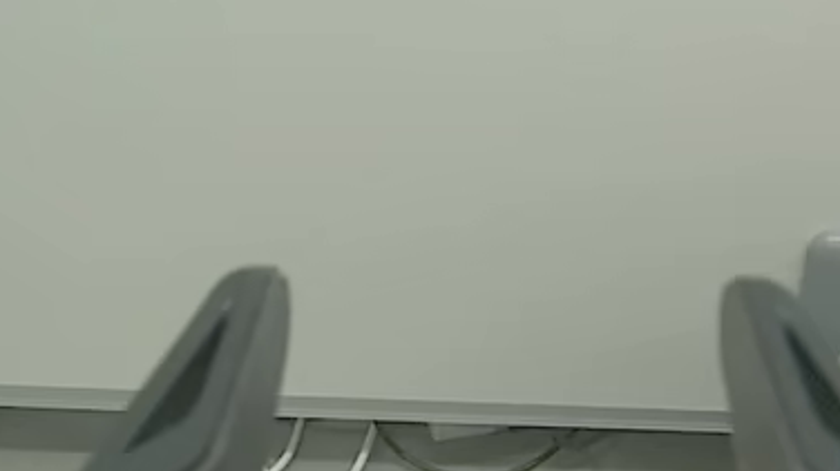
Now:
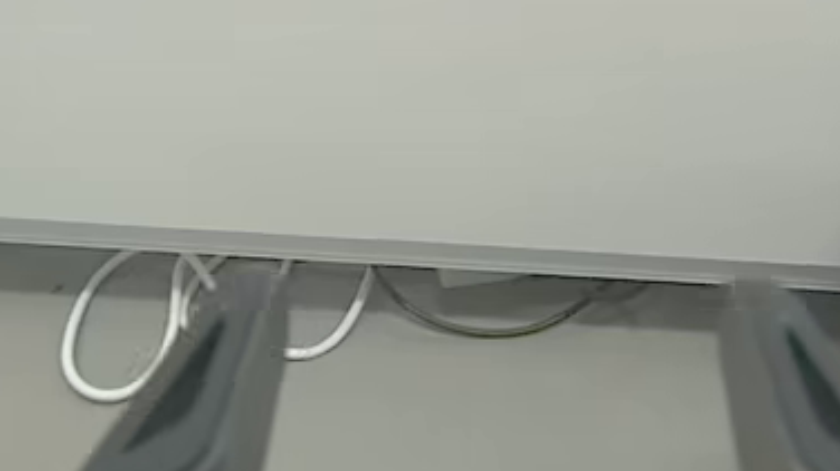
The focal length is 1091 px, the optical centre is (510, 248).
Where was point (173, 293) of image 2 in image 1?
hidden
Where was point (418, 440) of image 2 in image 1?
out of view
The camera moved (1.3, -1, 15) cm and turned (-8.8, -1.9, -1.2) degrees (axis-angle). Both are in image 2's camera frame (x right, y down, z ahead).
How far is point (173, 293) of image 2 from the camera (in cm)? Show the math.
Same point in image 1: hidden, so can't triangulate
Estimated depth ≈ 76.2 cm
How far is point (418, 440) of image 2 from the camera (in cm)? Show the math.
Same point in image 1: out of view, so can't triangulate
Estimated depth ≈ 66.9 cm
